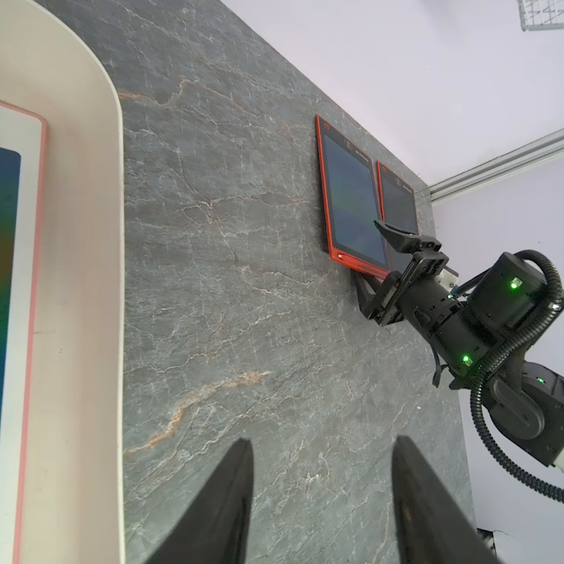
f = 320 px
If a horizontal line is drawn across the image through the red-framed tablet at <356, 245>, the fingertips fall below it.
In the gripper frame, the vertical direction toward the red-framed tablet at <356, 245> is down.
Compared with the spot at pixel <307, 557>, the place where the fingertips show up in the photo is higher.
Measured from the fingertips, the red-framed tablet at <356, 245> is 405 millimetres away.
